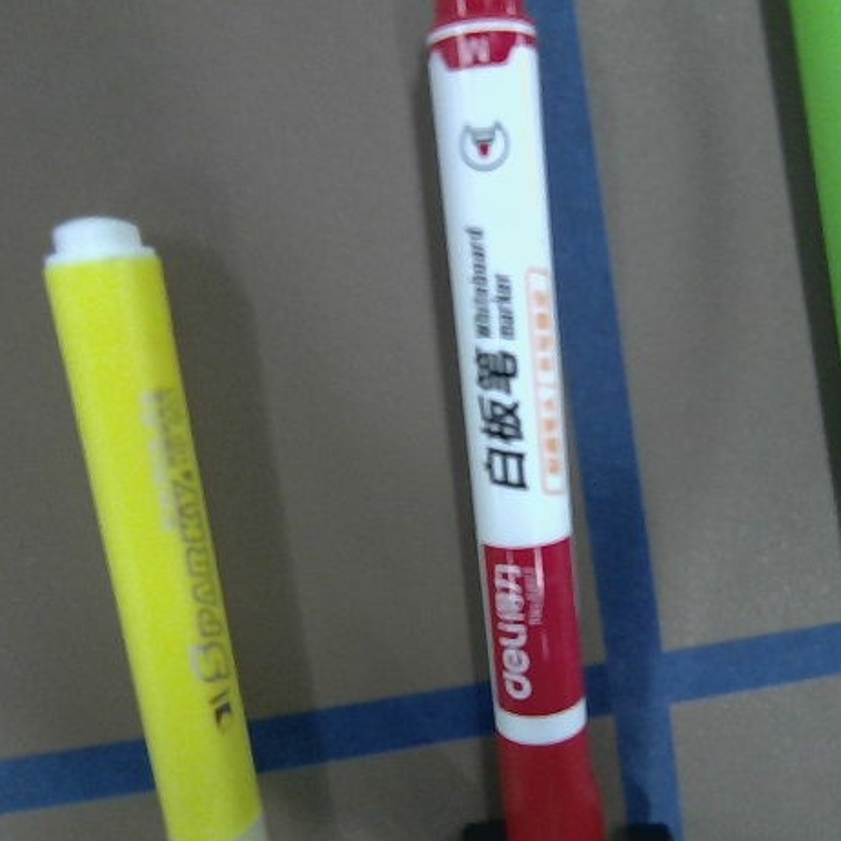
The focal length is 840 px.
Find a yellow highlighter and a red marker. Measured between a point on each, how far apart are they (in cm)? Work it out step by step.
Yellow highlighter: at (102, 275), depth ≈ 12.0 cm
Red marker: at (483, 57), depth ≈ 11.7 cm
Offset across the image ≈ 6.2 cm
Depth offset = 12.0 − 11.7 = 0.3 cm
Distance = √(offset across the image² + depth offset²) = √(6.2² + 0.3²) = 6.2 cm
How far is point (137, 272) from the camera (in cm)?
12.3
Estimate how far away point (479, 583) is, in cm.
14.6
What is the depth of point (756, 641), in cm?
15.2
